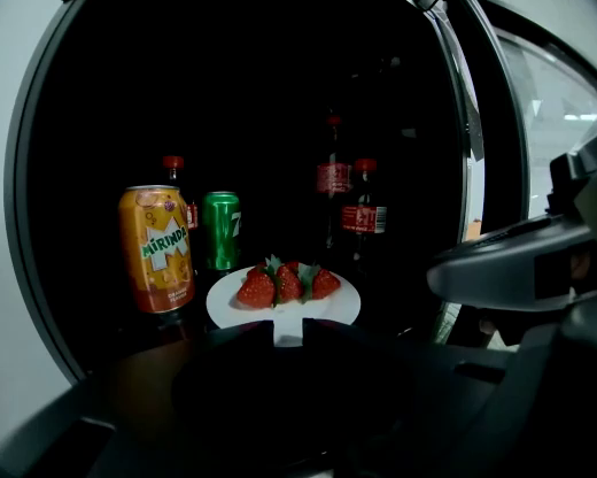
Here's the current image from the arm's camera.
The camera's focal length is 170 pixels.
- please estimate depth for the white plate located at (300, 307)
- 5.9in.
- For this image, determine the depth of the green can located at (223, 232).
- 8.3in.
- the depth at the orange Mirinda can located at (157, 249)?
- 4.3in.
